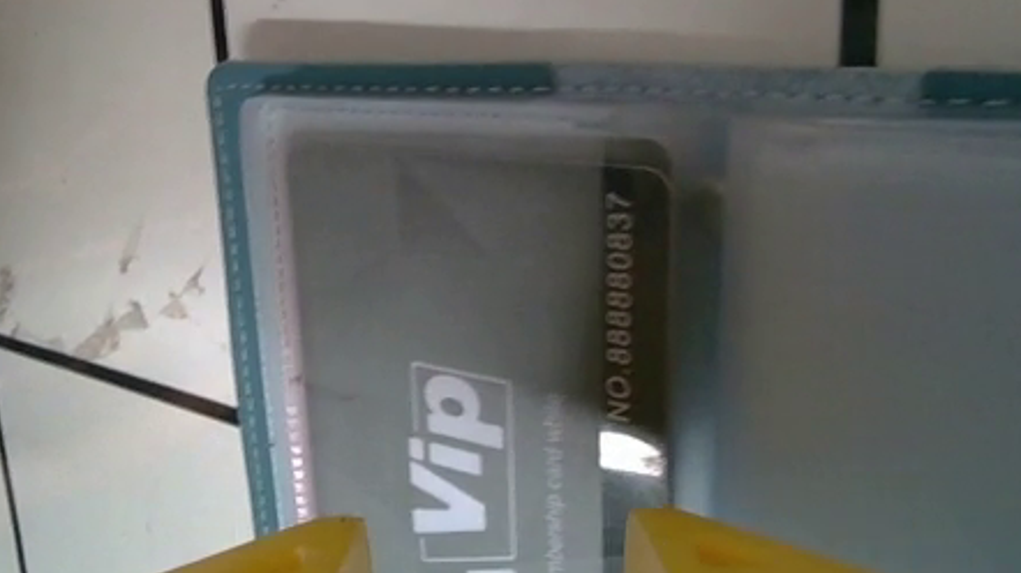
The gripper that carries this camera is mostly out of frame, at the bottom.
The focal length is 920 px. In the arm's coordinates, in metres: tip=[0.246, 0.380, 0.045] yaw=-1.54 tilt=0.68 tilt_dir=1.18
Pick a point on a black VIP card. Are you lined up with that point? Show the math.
Black VIP card: pixel (481, 283)
Spot straight below the gripper: (595, 481)
Error right in the picture ≈ -0.014 m
Error up in the picture ≈ 0.022 m
Picture right, in the arm's axes = (cos(yaw), sin(yaw)) = (cos(-1.54), sin(-1.54)) = (0.031, -1.000)
Picture up, in the arm's axes = (-sin(yaw), cos(yaw)) = (1.000, 0.031)
Move = error right × picture right + error up × picture up = -0.014 × (0.031, -1.000) + 0.022 × (1.000, 0.031) = (0.022, 0.015) m
Goal = tip + move = (0.246, 0.380) + (0.022, 0.015) = (0.268, 0.395) m
Distance to move = √(0.022² + 0.015²) = 0.027 m
Lined up (within 0.02 m)? 0.027 ≥ 0.02, so no
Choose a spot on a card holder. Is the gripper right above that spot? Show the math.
Card holder: pixel (881, 317)
Spot straight below the gripper: (595, 481)
Error right in the picture ≈ 0.031 m
Error up in the picture ≈ 0.026 m
Picture right, in the arm's axes = (cos(yaw), sin(yaw)) = (cos(-1.54), sin(-1.54)) = (0.031, -1.000)
Picture up, in the arm's axes = (-sin(yaw), cos(yaw)) = (1.000, 0.031)
Move = error right × picture right + error up × picture up = 0.031 × (0.031, -1.000) + 0.026 × (1.000, 0.031) = (0.027, -0.030) m
Goal = tip + move = (0.246, 0.380) + (0.027, -0.030) = (0.273, 0.350) m
Distance to move = √(0.027² + (-0.030)²) = 0.040 m
Lined up (within 0.02 m)? 0.040 ≥ 0.02, so no
